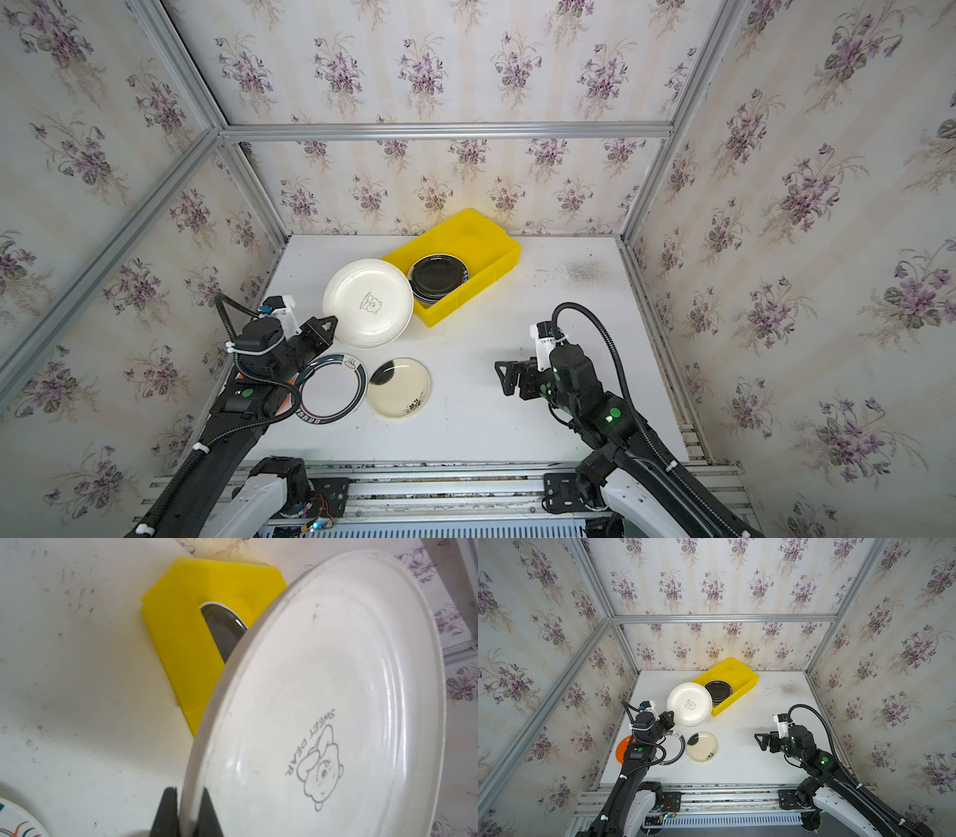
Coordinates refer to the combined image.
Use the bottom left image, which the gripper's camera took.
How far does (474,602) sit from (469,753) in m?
0.347

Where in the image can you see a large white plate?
(322, 728)

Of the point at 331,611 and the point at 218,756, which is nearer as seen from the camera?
the point at 218,756

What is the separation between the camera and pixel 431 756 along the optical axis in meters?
0.206

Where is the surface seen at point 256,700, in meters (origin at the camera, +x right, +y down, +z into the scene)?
(0.006, 0.005, 0.122)

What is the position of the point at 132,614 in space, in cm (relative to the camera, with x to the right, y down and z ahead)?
(-14.9, -9.5, 33.8)

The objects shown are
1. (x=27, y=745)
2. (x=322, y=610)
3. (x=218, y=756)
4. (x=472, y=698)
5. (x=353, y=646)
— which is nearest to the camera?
(x=218, y=756)

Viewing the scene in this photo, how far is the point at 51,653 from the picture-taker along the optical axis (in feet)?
0.774

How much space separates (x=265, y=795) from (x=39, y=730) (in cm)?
20.7

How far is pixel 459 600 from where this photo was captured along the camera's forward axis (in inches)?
28.84

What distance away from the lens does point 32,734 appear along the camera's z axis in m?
0.208

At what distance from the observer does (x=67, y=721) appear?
0.769 ft

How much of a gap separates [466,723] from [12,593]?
1008 mm

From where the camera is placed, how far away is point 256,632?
8.2 cm

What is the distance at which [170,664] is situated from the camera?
1.131 feet

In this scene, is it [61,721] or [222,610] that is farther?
[222,610]

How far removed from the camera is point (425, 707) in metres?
0.201

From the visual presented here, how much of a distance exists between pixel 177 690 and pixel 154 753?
0.086 meters
